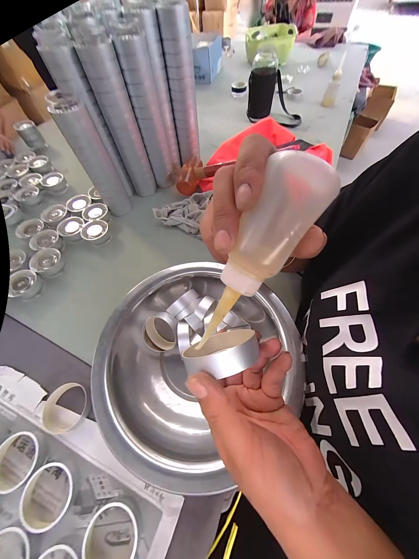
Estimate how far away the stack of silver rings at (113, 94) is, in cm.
45.1
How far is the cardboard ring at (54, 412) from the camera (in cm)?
30.7
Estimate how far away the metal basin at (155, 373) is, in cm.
32.1
